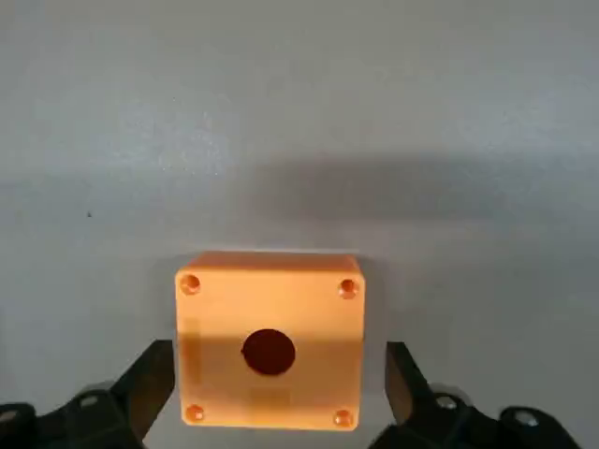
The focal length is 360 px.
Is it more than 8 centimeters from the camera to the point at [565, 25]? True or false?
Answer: true
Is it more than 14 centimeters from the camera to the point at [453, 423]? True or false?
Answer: false
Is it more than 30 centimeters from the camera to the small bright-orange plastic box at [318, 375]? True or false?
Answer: false
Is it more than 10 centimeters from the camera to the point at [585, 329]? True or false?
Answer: true
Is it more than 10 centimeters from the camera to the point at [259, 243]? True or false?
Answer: true
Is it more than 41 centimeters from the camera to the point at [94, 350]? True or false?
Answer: false
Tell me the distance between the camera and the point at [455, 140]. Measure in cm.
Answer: 16.7 centimeters
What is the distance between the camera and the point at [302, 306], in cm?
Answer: 14.8 centimeters
